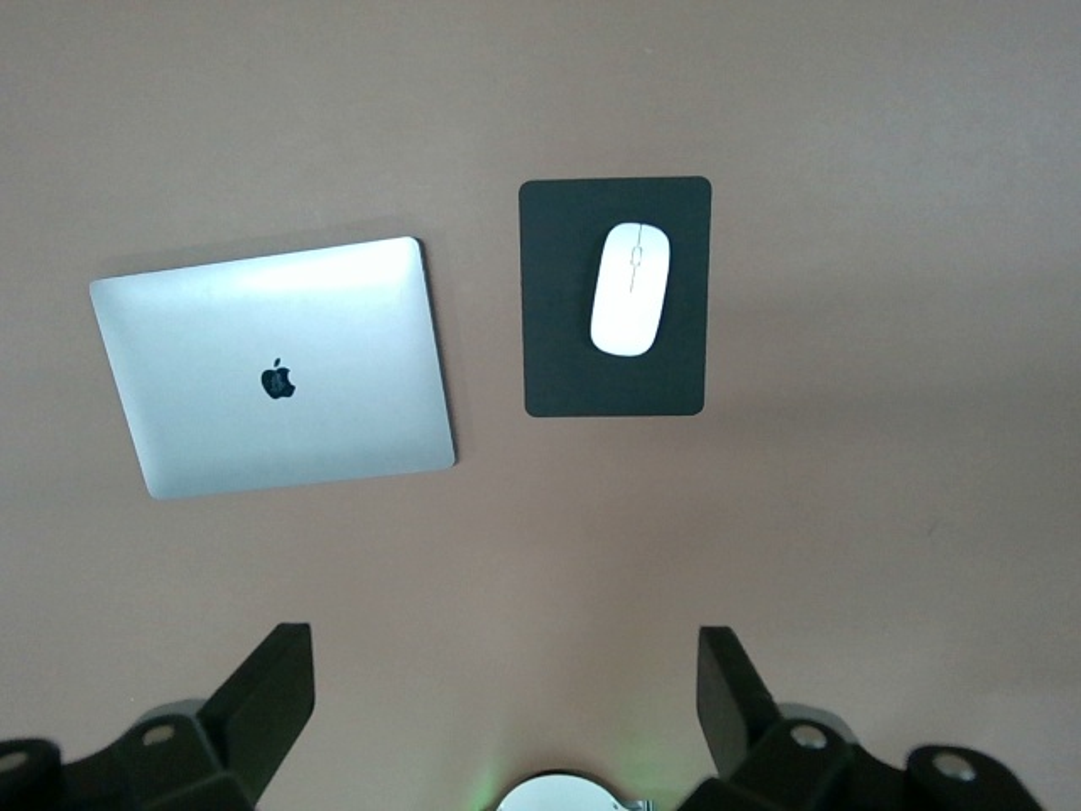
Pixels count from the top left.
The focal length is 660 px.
What's the end-to-end length of the mouse, in centimeters? 11.3 cm
Camera-to-mouse range, in centimeters? 55.2 cm
I'm about to grab the mouse. How wide is it, in centimeters? 5.9 cm
